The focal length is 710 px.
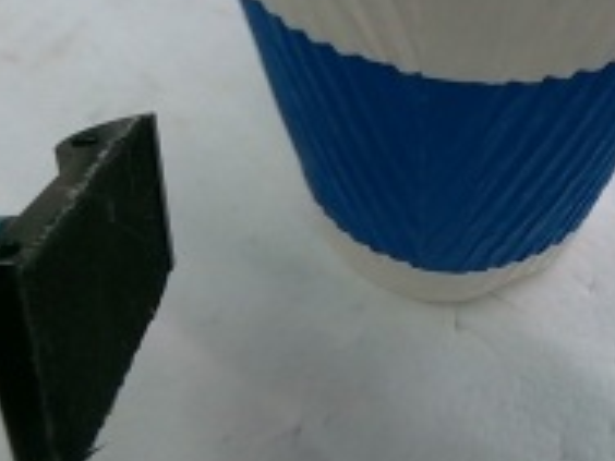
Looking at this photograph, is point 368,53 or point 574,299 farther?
point 574,299

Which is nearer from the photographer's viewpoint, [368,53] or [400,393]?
[368,53]

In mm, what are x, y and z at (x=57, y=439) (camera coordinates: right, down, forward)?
(-26, 22, 78)

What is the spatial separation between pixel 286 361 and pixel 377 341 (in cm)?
1.8

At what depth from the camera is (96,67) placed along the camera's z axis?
188 mm

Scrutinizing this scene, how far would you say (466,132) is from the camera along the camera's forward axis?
0.089 metres

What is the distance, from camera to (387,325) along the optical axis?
0.137 meters

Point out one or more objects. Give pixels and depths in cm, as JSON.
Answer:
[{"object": "blue-banded white paper cup", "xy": [482, 50], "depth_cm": 7.7}]

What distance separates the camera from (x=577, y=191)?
0.352 ft

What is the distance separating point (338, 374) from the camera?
132mm

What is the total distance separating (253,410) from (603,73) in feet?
0.275

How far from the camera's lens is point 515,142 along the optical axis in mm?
90

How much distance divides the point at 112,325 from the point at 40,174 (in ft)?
0.298

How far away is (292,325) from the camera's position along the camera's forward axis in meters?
0.139

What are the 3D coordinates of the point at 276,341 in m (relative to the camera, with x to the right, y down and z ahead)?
(-0.006, 0.021, 0.138)

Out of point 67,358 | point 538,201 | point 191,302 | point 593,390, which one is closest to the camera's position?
point 67,358

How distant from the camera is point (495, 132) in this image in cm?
8.8
